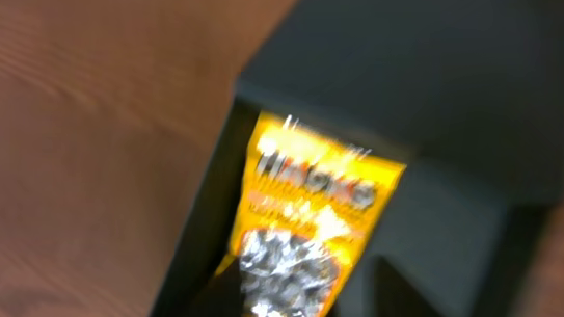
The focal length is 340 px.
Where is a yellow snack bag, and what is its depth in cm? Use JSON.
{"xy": [318, 185], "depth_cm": 25.1}
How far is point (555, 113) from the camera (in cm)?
24.6
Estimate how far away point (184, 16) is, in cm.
33.9
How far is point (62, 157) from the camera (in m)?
0.355
